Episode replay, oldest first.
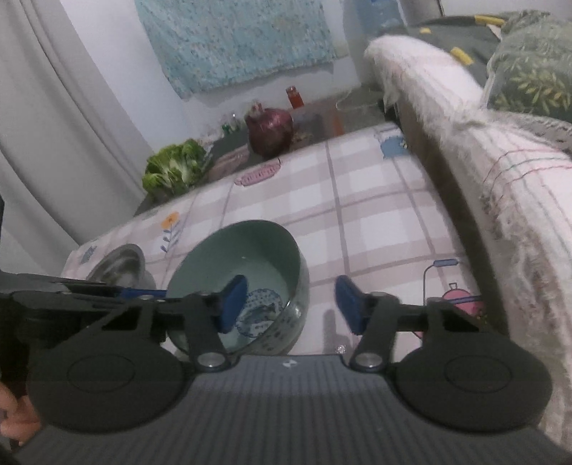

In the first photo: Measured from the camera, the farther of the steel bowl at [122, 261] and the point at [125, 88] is the point at [125, 88].
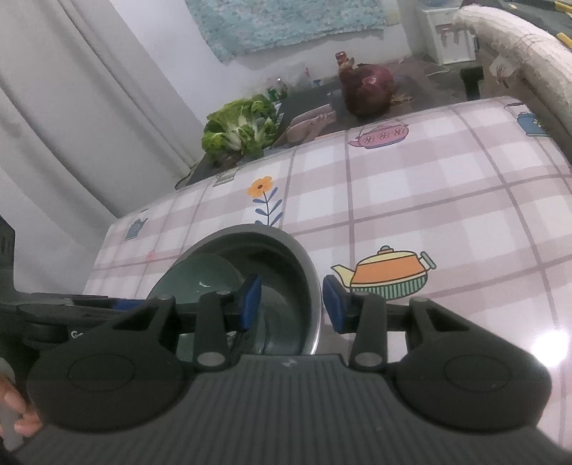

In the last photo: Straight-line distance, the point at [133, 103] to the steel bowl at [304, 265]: 1.70 m.
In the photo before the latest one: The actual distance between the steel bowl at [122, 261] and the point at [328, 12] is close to 1.82 m.
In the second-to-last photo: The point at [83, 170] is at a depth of 1.27 m.
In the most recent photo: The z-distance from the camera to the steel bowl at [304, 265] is 0.16 m.
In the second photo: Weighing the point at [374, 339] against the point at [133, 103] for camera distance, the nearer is the point at [374, 339].
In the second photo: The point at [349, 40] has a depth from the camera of 1.47 m.
